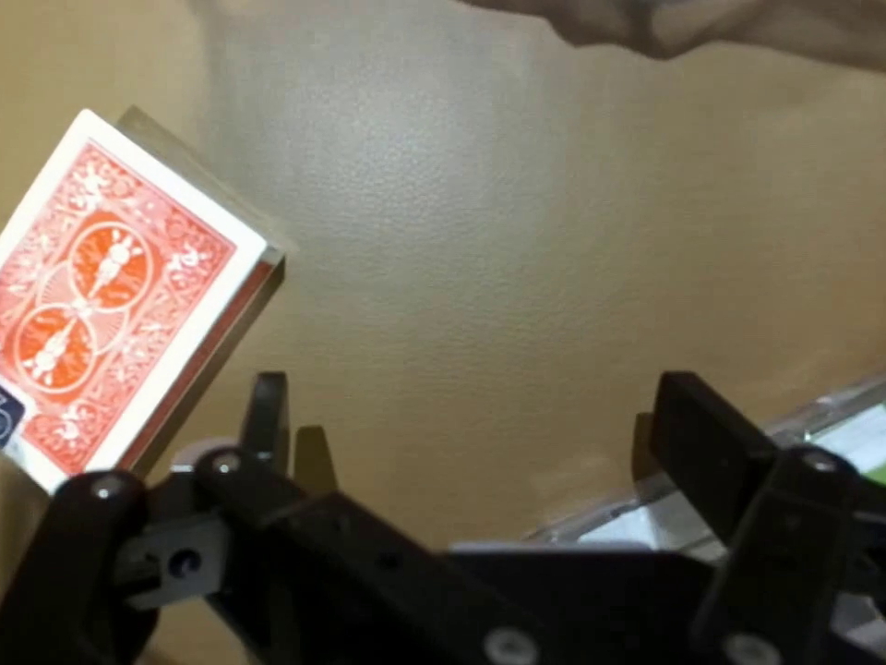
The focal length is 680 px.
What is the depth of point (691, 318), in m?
0.18
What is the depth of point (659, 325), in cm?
18.5
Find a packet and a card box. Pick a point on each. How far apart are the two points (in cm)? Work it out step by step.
Packet: pixel (865, 441), depth: about 17.3 cm
Card box: pixel (89, 296), depth: about 18.9 cm
Gap across the image: about 20.8 cm
Depth gap = 18.9 - 17.3 = 1.6 cm
Total distance = sqrt(gap across the image^2 + depth gap^2) = sqrt(20.8^2 + 1.6^2) = 20.9 cm
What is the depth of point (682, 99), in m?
0.19
